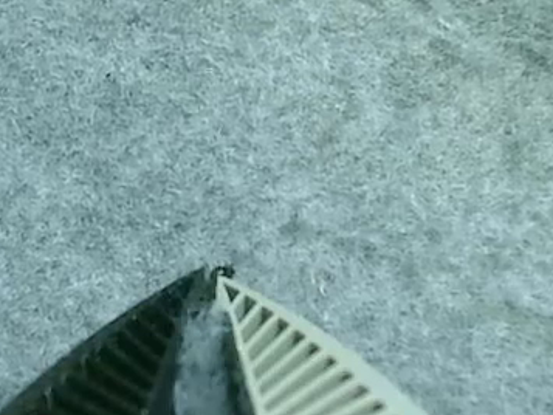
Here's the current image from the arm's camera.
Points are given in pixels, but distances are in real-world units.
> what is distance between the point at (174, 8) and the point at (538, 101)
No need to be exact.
Around 9 centimeters.
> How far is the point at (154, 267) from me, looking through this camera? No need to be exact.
Around 17 centimeters.
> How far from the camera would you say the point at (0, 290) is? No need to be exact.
Around 17 centimeters.
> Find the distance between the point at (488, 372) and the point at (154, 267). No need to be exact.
Around 8 centimeters.
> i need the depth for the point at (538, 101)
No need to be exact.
Around 17 centimeters.
